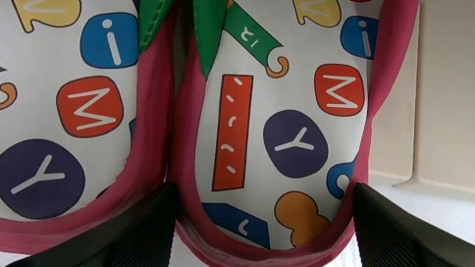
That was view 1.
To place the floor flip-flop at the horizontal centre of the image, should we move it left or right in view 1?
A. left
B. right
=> B.
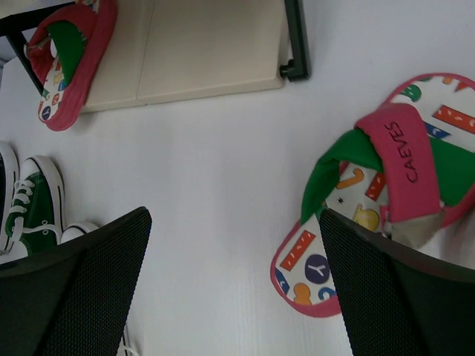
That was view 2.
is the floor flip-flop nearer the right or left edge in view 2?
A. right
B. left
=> A.
